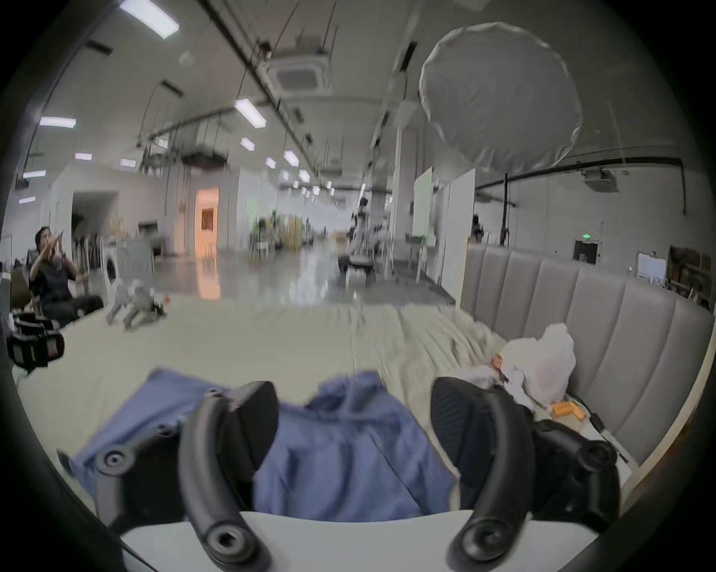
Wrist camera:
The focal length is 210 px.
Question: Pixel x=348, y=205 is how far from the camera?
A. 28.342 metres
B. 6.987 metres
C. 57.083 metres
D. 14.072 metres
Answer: B

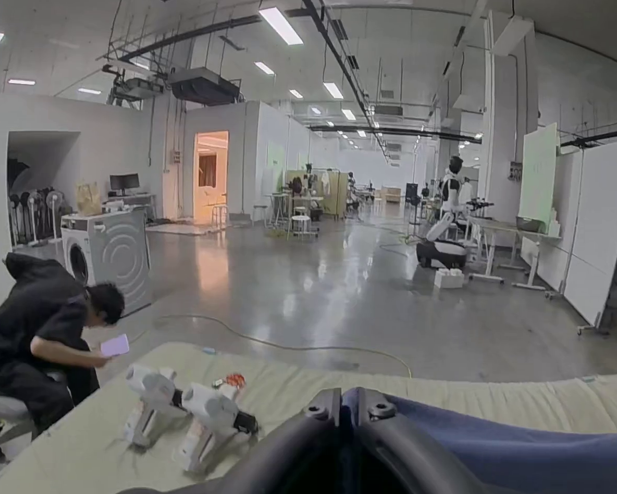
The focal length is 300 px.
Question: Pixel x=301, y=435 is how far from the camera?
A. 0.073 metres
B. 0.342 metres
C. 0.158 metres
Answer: A

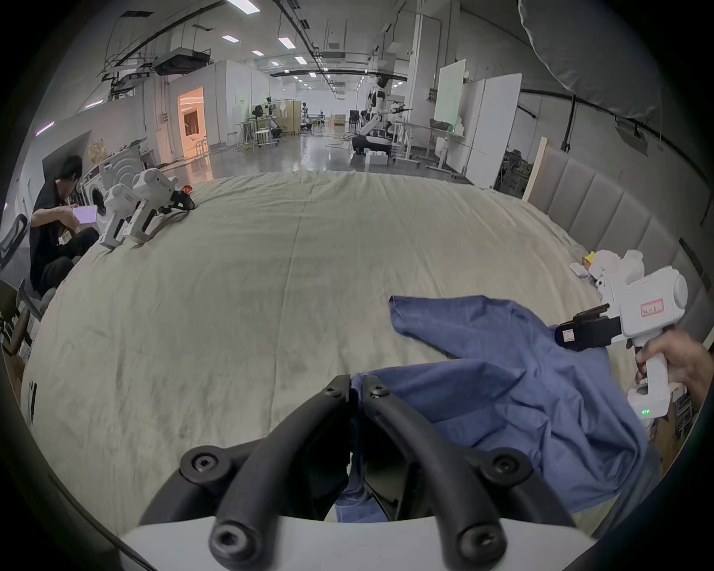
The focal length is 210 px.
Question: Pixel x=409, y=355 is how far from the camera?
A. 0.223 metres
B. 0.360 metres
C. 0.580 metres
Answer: A

